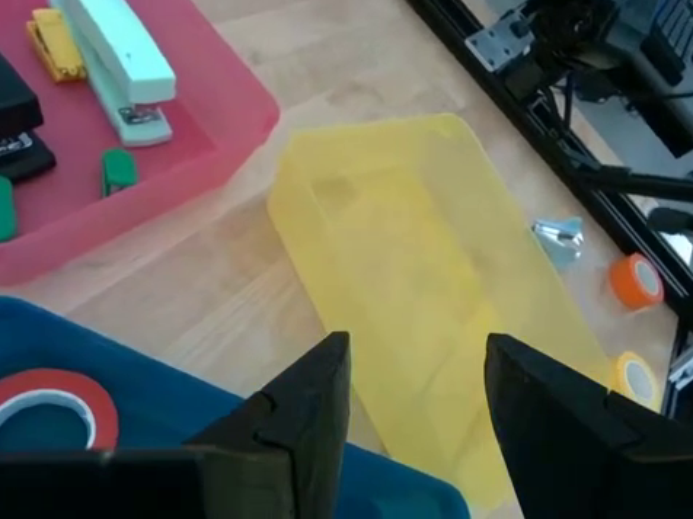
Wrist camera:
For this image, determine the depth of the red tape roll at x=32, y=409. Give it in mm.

235

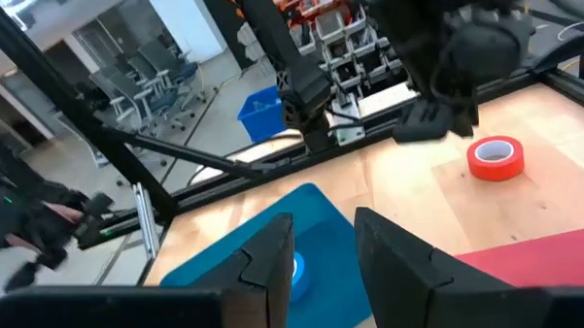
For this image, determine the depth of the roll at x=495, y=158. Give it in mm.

387

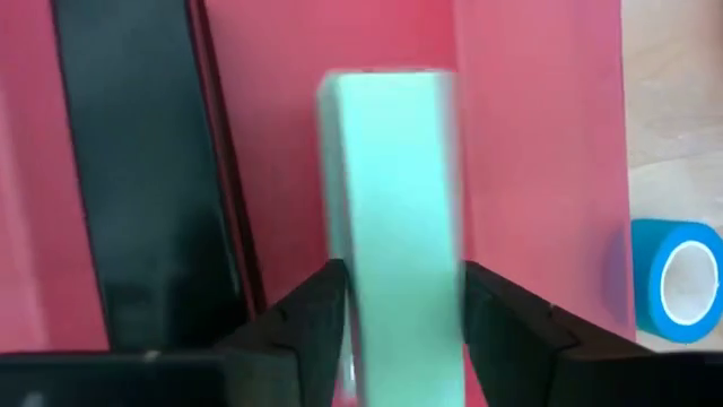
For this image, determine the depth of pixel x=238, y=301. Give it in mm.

90

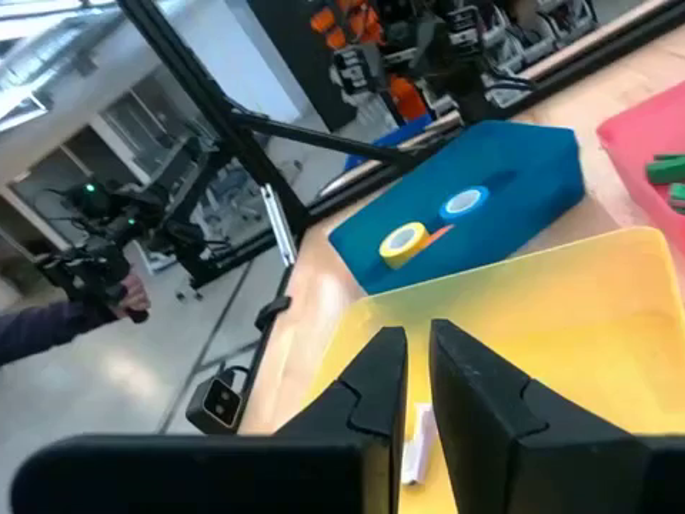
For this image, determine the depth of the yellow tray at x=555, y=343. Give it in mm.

340

